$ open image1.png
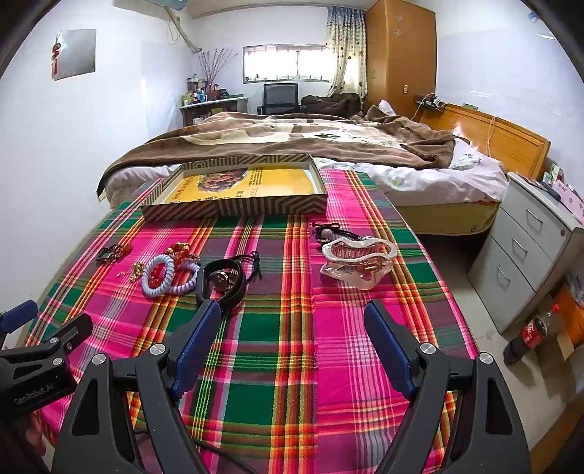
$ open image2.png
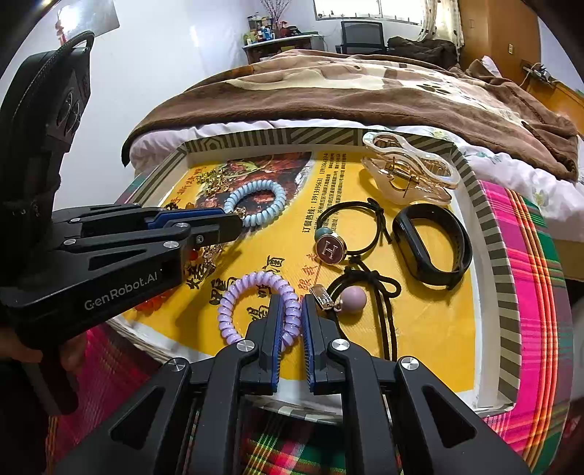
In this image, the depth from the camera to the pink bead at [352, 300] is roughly 116 millimeters.
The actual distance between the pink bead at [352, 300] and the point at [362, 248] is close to 46 millimeters.
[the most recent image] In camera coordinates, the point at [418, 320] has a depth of 113 millimeters.
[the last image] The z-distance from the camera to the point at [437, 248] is 138 millimeters.
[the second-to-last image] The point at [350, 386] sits 150 millimeters from the camera.
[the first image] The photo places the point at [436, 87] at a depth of 1445 millimeters.
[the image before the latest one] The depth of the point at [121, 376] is 54 millimeters.
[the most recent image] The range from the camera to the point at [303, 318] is 105 millimeters.
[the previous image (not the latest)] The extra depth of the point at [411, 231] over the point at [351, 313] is 113 millimeters.
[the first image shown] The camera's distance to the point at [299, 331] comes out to 196 millimeters.
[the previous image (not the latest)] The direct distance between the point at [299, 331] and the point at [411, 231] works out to 247 millimeters.
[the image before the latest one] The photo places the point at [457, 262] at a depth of 978 millimeters.
